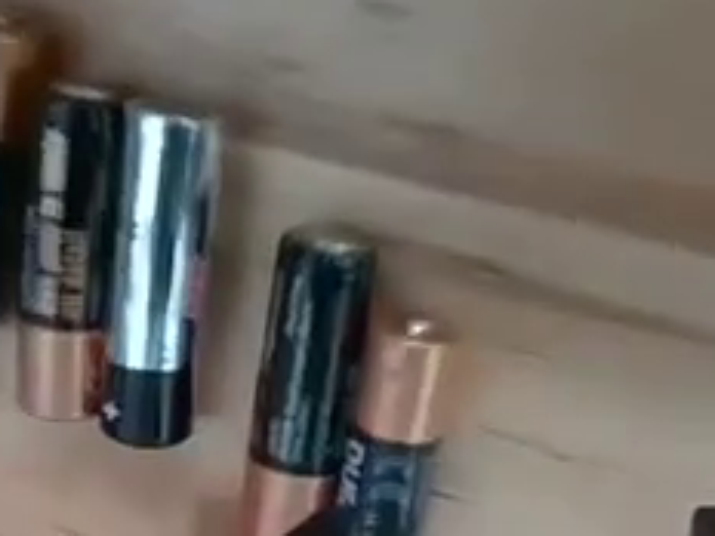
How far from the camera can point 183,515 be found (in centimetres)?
16.6

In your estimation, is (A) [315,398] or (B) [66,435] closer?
(A) [315,398]

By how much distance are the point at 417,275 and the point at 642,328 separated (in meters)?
0.033

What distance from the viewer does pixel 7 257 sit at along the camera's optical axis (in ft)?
0.517

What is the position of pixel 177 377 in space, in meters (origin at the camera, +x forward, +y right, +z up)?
(0.148, -0.026, -0.016)

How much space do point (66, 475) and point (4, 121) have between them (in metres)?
0.059

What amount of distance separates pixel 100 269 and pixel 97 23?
35 millimetres

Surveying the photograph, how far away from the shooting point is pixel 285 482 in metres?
0.147

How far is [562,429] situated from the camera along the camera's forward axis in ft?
0.471

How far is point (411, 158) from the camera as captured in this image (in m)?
0.141

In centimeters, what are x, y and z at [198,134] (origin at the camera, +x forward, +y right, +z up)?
(14.0, -2.1, 1.8)

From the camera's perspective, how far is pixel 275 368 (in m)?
0.145

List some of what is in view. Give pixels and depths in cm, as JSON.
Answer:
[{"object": "loose batteries", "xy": [158, 318], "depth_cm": 14.5}]

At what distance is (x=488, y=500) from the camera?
14.9cm

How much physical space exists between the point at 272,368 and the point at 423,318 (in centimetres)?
2.3

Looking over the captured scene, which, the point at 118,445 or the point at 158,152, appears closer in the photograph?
the point at 158,152

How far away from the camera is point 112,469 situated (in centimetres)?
16.7
